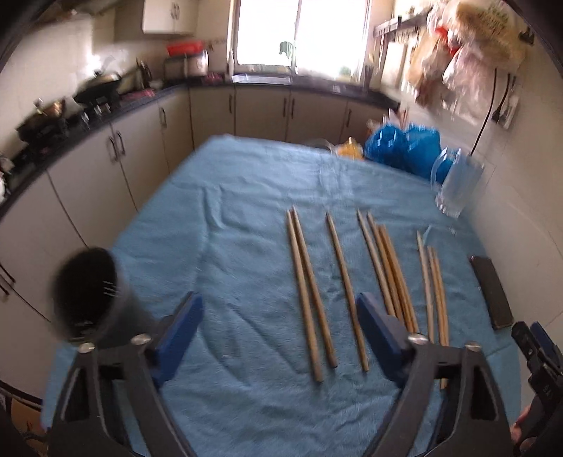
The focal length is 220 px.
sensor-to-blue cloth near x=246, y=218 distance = 32 cm
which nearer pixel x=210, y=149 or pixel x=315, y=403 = pixel x=315, y=403
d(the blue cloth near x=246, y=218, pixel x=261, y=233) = 4 cm
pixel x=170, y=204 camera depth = 32 cm
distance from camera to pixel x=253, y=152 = 47 cm
